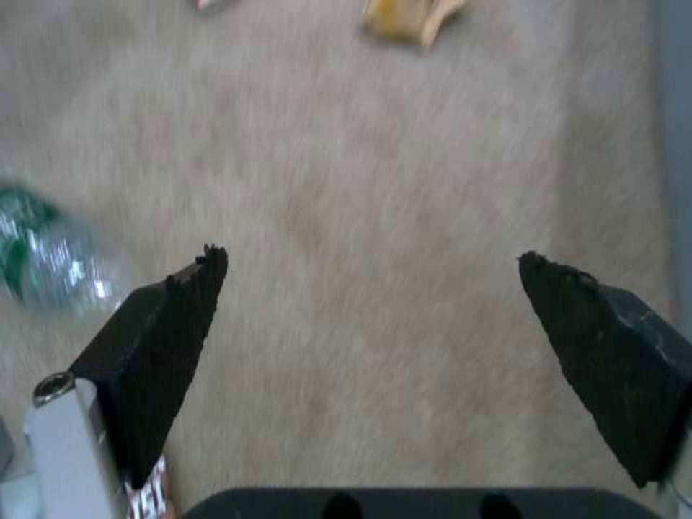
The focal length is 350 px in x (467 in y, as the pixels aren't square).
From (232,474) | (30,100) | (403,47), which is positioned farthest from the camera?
(403,47)

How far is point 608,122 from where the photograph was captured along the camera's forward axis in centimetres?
44.5

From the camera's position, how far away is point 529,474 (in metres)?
0.263

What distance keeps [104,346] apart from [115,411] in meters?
0.015

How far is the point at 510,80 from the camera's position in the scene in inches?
18.00

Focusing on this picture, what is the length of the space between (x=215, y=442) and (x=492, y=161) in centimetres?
34.5

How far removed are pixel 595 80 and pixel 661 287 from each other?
0.247 metres

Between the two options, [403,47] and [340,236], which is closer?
[340,236]

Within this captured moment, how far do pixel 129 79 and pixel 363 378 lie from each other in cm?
34.5

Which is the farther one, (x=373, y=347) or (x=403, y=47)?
(x=403, y=47)

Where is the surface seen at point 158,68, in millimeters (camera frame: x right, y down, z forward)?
(-211, -161, 388)

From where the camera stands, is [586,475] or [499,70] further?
[499,70]

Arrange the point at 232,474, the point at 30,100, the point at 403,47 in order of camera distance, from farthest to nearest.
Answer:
the point at 403,47 → the point at 30,100 → the point at 232,474

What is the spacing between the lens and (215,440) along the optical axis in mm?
247

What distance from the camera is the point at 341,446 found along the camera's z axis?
0.837ft

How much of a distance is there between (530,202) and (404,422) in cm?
23.2

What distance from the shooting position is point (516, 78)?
1.510 feet

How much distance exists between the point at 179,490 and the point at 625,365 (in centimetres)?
25.1

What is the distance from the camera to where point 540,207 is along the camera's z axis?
37.2cm

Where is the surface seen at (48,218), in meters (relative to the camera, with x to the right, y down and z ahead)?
(-0.212, -0.023, 0.247)

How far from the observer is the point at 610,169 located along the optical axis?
410 mm

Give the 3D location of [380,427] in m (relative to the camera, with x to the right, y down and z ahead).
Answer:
(0.025, 0.094, 0.264)

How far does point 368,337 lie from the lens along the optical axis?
29.1 cm
